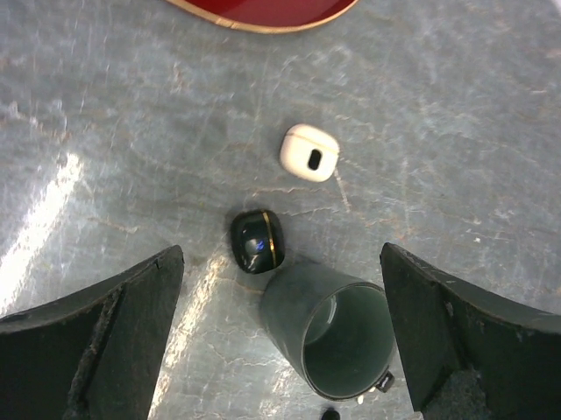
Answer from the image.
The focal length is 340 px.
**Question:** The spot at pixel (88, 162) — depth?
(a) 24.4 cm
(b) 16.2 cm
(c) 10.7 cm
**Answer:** a

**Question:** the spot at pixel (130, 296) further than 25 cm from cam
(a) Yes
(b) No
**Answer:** b

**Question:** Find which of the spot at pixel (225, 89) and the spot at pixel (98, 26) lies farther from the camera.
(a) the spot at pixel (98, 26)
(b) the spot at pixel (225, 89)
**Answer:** b

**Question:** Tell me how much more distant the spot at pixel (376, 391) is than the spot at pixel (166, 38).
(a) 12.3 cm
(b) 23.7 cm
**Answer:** a

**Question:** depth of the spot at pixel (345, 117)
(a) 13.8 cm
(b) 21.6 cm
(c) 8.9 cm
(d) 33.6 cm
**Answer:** d

